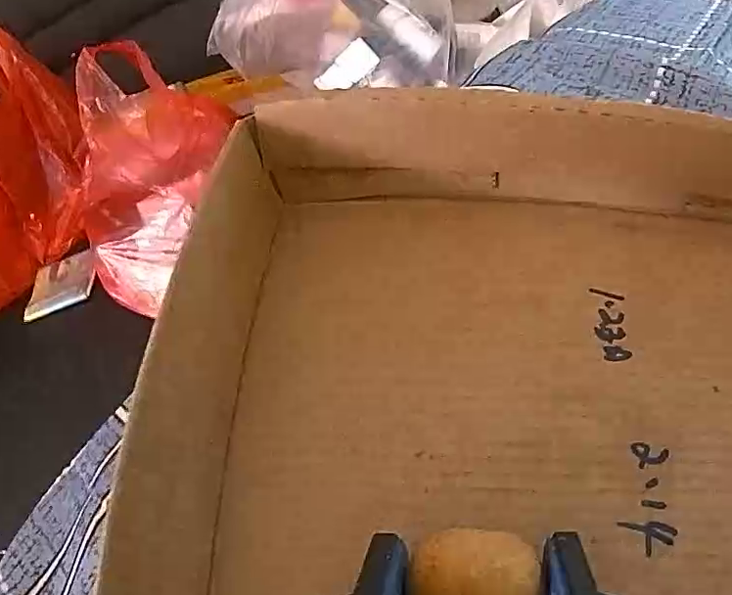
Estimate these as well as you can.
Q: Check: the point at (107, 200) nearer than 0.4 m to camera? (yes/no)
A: No
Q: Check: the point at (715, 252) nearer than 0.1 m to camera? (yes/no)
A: No
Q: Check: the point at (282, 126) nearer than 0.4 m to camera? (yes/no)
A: Yes
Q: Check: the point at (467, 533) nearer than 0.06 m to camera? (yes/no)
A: No
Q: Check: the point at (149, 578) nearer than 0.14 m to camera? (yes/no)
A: Yes
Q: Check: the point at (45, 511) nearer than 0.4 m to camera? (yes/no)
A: Yes
